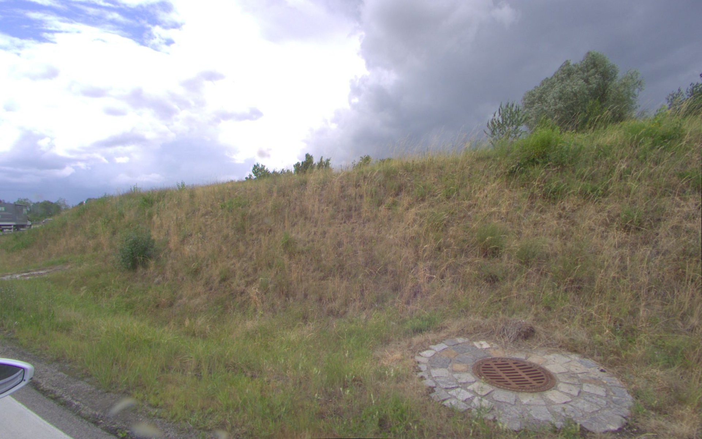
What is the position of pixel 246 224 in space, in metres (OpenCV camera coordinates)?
(-3.05, -0.05, 10.47)

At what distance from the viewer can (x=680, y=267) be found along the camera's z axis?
4.97m

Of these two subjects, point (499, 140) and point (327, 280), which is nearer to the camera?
point (327, 280)

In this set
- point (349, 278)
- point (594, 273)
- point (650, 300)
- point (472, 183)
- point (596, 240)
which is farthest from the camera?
point (472, 183)

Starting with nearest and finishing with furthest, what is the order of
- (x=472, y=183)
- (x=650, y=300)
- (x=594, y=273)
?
(x=650, y=300) < (x=594, y=273) < (x=472, y=183)

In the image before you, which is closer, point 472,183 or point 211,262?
point 472,183

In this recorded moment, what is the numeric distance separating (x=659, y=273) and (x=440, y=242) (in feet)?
10.6

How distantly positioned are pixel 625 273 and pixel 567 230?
123cm

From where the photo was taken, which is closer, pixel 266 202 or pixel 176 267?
pixel 176 267

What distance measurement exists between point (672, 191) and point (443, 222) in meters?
3.87

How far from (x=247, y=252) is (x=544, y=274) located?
680cm

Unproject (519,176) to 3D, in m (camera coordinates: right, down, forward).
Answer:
(3.81, -1.08, 8.16)

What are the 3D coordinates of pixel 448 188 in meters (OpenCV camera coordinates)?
(2.35, -0.88, 8.69)

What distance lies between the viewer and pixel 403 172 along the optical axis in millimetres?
10137

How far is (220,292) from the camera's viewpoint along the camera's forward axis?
8.21 m

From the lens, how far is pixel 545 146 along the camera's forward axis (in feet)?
27.1

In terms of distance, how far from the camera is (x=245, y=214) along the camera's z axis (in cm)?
1111

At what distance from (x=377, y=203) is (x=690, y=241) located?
5825 millimetres

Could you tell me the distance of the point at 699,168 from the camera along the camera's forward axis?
6486 mm

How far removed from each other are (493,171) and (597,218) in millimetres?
2717

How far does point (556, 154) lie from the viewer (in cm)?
809

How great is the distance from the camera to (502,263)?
19.3 ft

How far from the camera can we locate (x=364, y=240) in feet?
26.3
